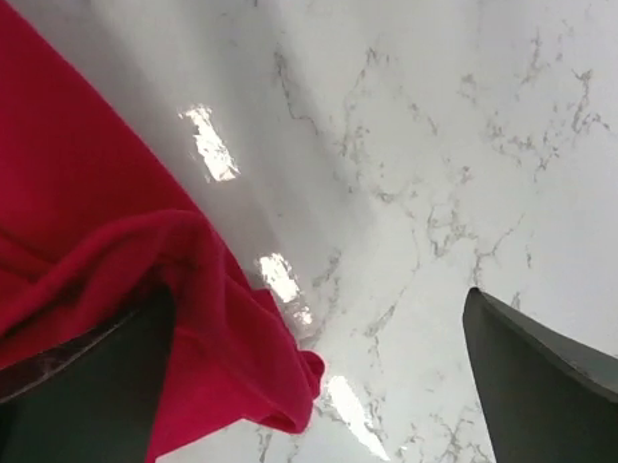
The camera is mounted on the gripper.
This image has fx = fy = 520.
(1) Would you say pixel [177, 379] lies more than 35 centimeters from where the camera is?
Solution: No.
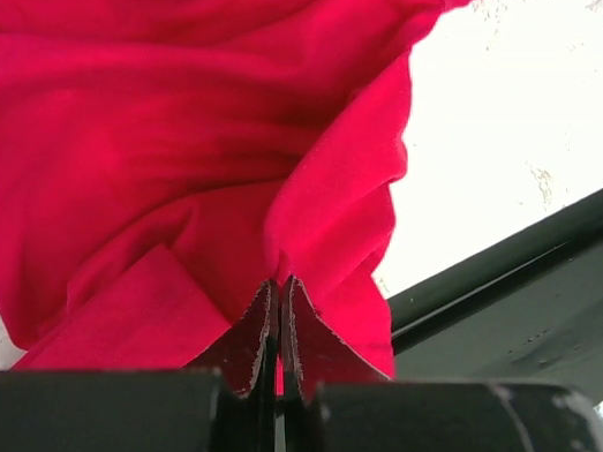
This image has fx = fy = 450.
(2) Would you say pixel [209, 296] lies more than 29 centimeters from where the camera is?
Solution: No.
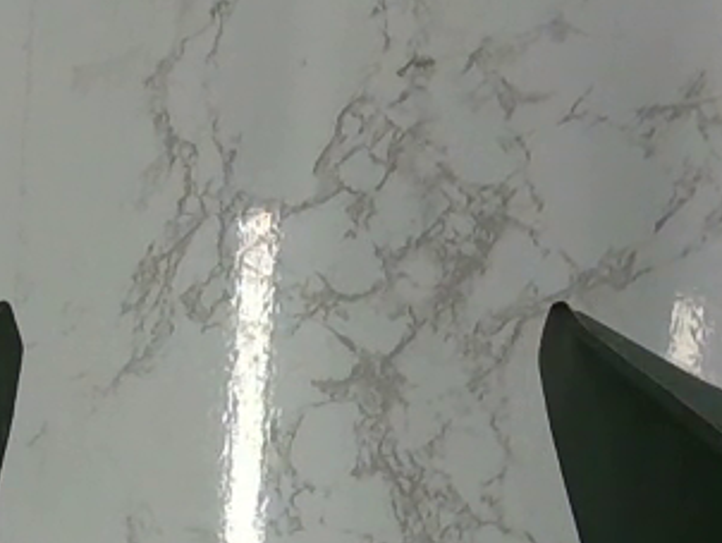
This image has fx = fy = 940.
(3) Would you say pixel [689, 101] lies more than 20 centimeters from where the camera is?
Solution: Yes.
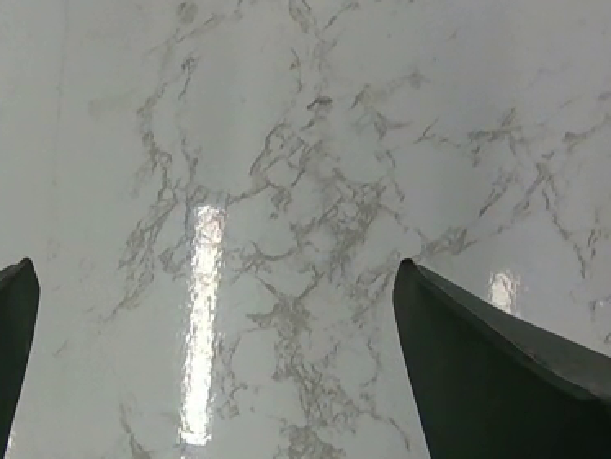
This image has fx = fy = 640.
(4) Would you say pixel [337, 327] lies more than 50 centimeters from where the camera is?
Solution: No.
